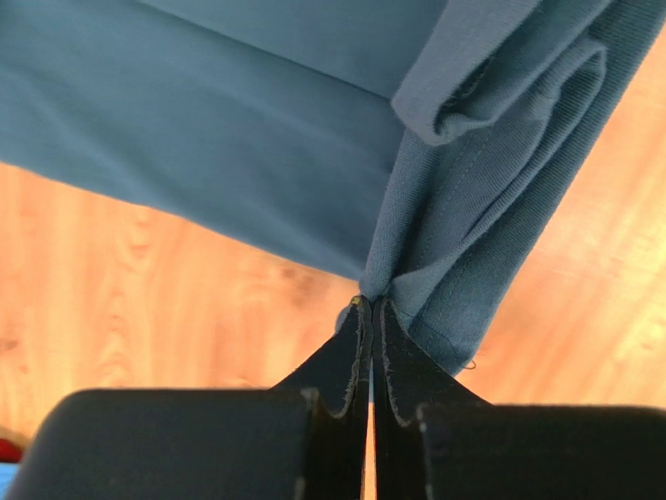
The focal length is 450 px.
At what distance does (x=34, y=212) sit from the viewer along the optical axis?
0.288 meters

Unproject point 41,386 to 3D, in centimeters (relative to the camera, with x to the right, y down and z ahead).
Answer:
(-20.8, 9.8, 34.2)

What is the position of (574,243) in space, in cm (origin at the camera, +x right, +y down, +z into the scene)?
(12.3, -0.3, 21.8)

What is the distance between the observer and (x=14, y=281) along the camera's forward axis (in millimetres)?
311

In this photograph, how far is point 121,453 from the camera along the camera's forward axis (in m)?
0.032

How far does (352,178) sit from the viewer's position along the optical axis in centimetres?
23.0

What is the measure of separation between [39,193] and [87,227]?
3.4 centimetres

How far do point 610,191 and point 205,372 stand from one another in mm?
261

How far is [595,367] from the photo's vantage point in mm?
238

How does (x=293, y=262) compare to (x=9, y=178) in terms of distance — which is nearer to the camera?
(x=293, y=262)

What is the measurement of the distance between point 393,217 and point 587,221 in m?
0.132

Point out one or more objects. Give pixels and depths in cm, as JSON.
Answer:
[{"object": "cloth", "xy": [380, 271], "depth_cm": 13.9}]

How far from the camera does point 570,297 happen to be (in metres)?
0.228

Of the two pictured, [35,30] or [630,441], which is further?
[35,30]

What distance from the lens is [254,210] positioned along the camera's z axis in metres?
0.246

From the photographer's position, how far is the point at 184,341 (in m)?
0.297

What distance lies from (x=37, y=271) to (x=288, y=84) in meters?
0.208

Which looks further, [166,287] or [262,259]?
[166,287]
